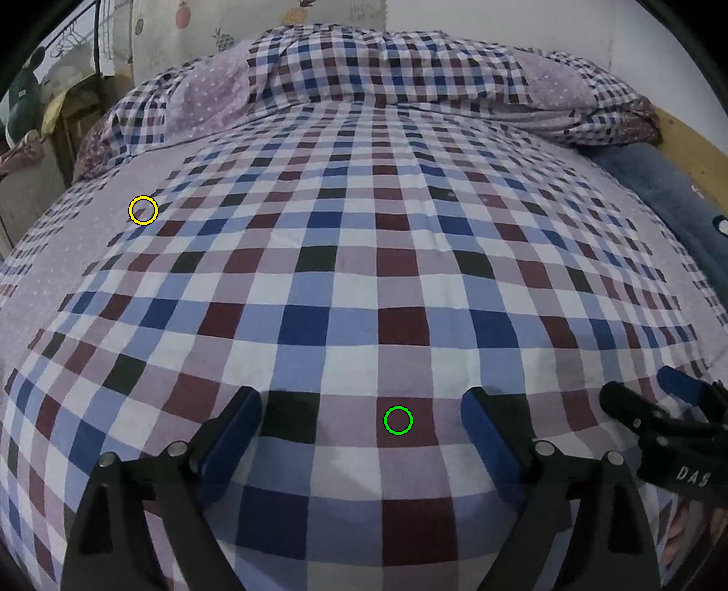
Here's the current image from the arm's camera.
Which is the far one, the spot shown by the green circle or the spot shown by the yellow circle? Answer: the spot shown by the yellow circle
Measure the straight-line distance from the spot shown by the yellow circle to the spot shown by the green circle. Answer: 35.5 centimetres
